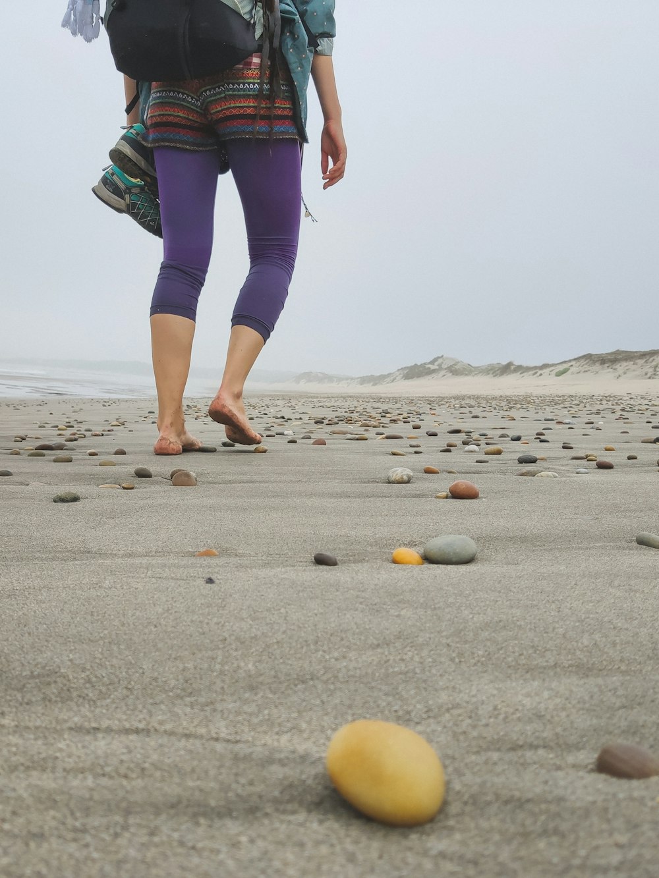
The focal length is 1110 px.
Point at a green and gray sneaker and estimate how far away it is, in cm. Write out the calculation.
Position in the image: (129, 198)
Edge pixels: (102, 176), (162, 226)
Size in the image = √((162 − 102)² + (226 − 176)²) = 78 px
Physical size ≈ 20.0 cm
Depth = focal length × physical size / size in the image = 1110 × 20.0 / 78 = 284.6 cm
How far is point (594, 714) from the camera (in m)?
1.339
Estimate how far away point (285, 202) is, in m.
2.730
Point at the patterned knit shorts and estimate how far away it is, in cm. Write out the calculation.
Position in the image: (218, 109)
Edge pixels: (147, 119), (294, 98)
Size in the image = √((294 − 147)² + (119 − 98)²) = 148 px
Physical size ≈ 34.6 cm
Depth = focal length × physical size / size in the image = 1110 × 34.6 / 148 = 259.5 cm
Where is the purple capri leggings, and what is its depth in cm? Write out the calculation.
Position in the image: (262, 224)
Edge pixels: (232, 324), (246, 137)
Size in the image = √((246 − 232)² + (324 − 137)²) = 188 px
Physical size ≈ 45.5 cm
Depth = focal length × physical size / size in the image = 1110 × 45.5 / 188 = 268.6 cm
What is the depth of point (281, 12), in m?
2.578
